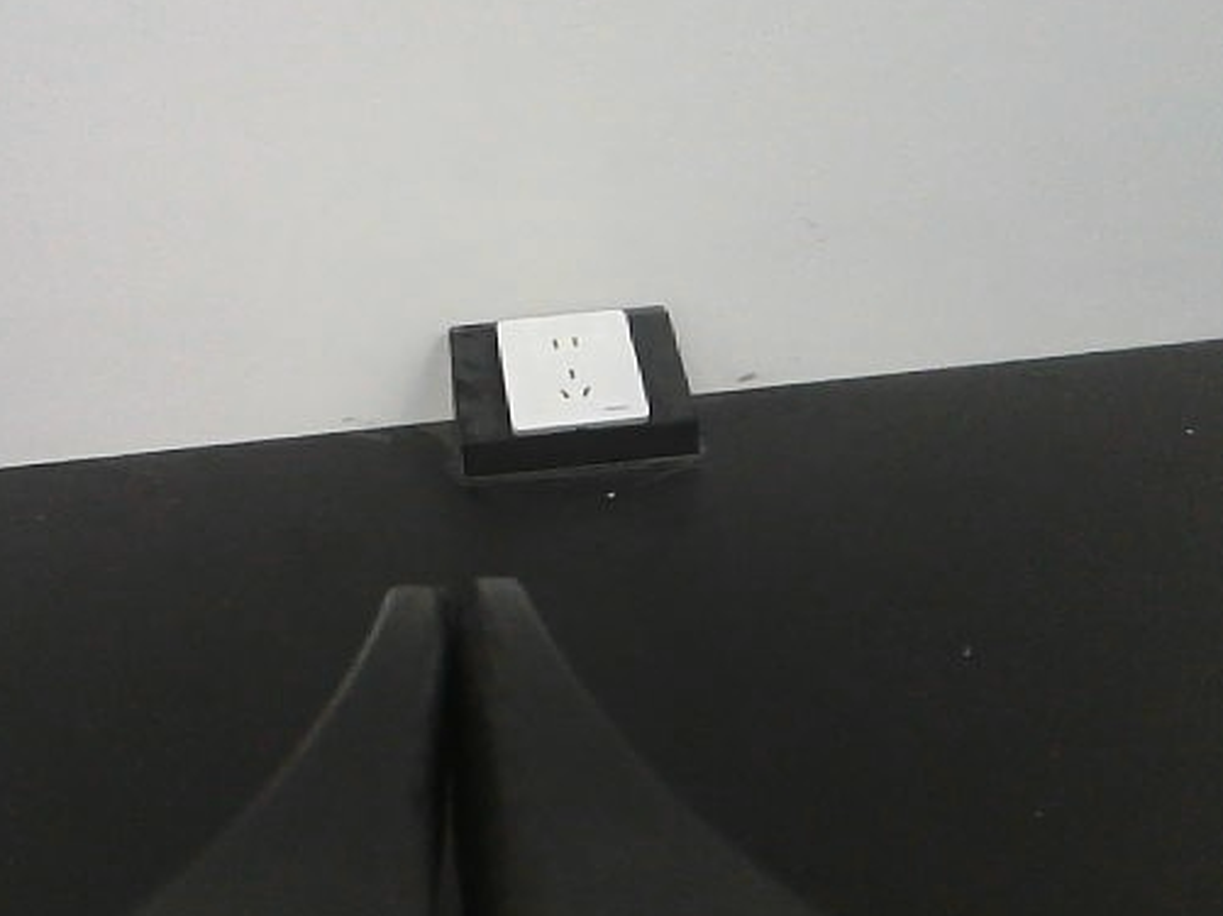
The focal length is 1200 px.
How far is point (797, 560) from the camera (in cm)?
62.6
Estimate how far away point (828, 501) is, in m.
0.678
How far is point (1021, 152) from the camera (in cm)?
78.3
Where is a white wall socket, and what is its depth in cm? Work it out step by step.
Position in the image: (567, 365)
Edge pixels: (504, 378), (637, 364)
Size in pixels = sqrt((637 - 504)^2 + (378 - 364)^2) = 134 px
Actual size ≈ 8.5 cm
Depth = focal length * actual size / size in pixels = 1200 * 8.5 / 134 = 76.1 cm
